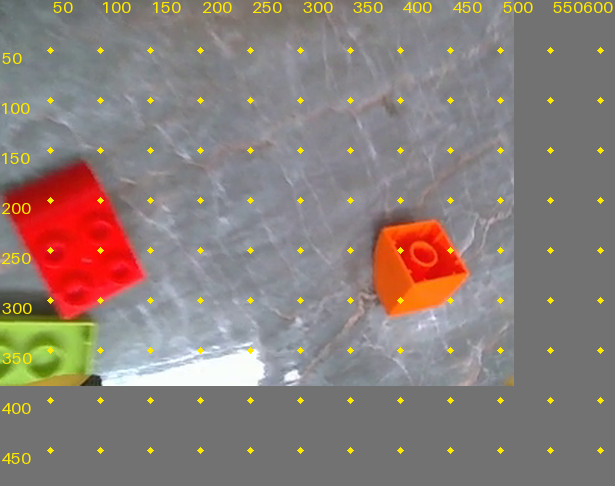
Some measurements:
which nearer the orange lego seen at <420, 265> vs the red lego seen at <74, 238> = the red lego
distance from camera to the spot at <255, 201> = 249 mm
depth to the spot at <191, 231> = 240 mm
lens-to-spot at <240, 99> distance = 243 mm
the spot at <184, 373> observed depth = 244 mm
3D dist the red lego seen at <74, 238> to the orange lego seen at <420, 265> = 148 mm
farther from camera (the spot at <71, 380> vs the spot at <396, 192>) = the spot at <396, 192>
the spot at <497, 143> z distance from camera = 298 mm
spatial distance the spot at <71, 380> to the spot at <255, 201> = 166 mm
